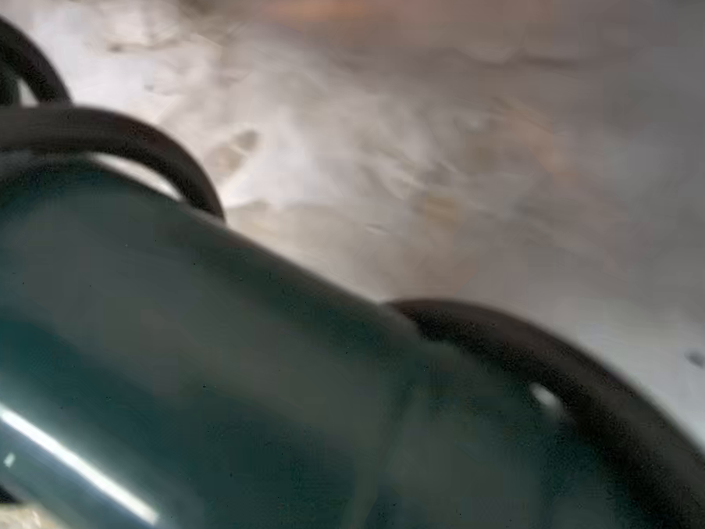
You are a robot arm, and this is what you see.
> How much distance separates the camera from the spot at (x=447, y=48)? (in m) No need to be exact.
0.12 meters
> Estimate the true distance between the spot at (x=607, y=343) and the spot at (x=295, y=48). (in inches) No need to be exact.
4 inches
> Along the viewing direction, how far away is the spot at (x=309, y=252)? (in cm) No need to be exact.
14 centimeters
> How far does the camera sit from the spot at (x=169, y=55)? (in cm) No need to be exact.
12 centimeters
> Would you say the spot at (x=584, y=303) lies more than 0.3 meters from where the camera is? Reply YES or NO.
NO
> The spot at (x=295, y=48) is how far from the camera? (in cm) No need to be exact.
12 centimeters
